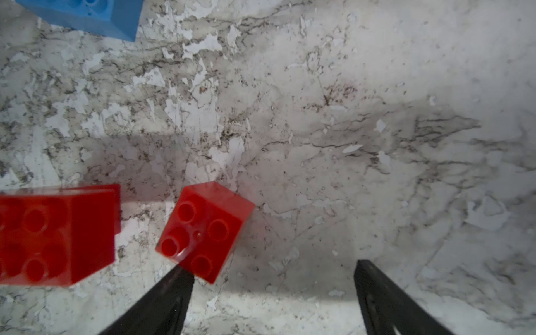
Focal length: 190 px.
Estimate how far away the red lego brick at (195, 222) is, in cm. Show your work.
Actual size ~ 3.0 cm
Edges: (173, 211), (233, 243)
Size in the image = sqrt((233 - 173)**2 + (243 - 211)**2) = 68 px
Distance = focal length * actual size / size in the image = 190 * 3.0 / 68 = 8.4 cm
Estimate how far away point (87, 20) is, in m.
0.115
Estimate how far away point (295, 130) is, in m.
0.122
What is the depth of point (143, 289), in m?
0.126
